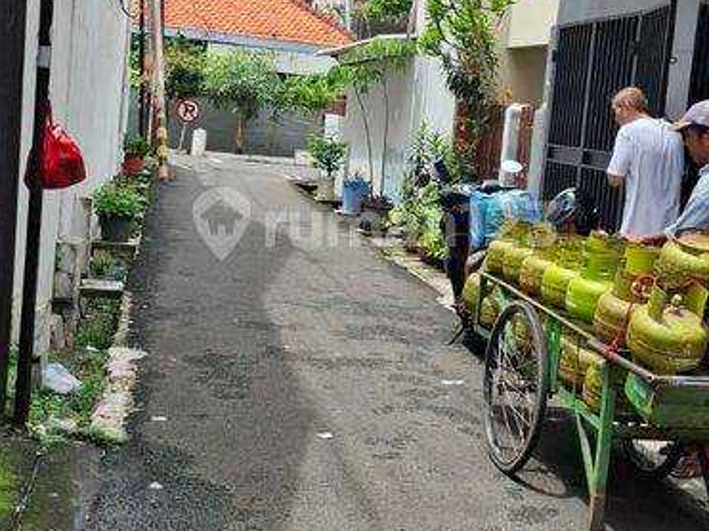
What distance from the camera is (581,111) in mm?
10746

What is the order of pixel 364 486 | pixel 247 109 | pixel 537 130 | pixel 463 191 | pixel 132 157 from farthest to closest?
pixel 247 109 → pixel 132 157 → pixel 537 130 → pixel 463 191 → pixel 364 486

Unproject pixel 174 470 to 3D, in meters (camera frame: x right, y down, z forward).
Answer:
(-0.89, 1.02, 6.06)

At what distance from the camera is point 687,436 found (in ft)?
17.4

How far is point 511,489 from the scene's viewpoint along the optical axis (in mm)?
6069

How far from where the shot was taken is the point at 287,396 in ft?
25.3

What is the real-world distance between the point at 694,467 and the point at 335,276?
24.3ft

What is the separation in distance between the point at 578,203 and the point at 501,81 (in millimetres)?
7285

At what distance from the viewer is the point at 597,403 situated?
5332 millimetres

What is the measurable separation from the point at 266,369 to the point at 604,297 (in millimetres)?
3518

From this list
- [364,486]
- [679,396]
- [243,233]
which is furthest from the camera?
[243,233]

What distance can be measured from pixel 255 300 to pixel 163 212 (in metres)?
8.01

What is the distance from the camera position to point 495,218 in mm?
9608

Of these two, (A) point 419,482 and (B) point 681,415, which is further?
(A) point 419,482

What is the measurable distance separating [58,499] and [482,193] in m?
5.22

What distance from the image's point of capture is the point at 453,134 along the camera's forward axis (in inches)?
636

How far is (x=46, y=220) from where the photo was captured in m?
8.22

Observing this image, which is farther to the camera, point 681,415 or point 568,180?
point 568,180

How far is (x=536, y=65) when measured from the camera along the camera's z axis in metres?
15.7

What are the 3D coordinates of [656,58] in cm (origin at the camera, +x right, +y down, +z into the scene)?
(229, -157, 911)

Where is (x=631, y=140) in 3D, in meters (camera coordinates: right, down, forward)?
(1.76, -0.79, 7.61)

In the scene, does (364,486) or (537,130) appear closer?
(364,486)

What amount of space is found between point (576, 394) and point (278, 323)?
4.86 metres
